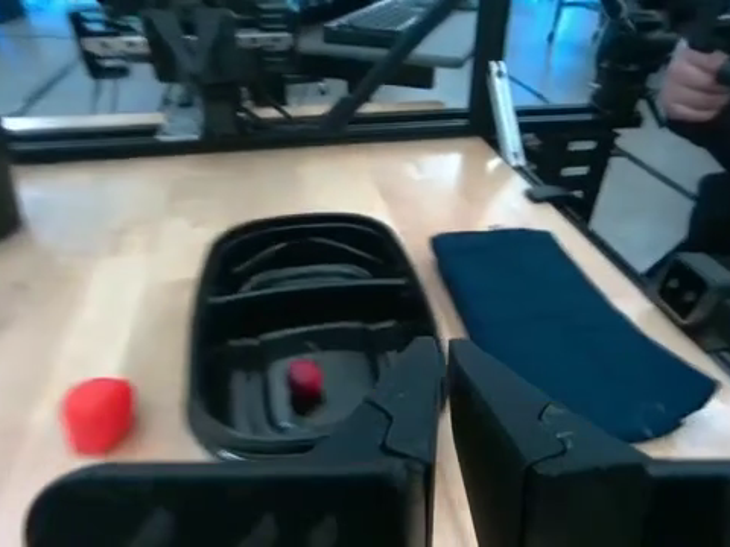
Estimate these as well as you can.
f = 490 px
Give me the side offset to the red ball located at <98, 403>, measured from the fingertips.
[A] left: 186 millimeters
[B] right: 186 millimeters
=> [A] left: 186 millimeters
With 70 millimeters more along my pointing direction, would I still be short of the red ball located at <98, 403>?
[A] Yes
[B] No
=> [A] Yes
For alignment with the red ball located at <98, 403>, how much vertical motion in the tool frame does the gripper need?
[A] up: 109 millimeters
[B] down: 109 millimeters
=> [B] down: 109 millimeters
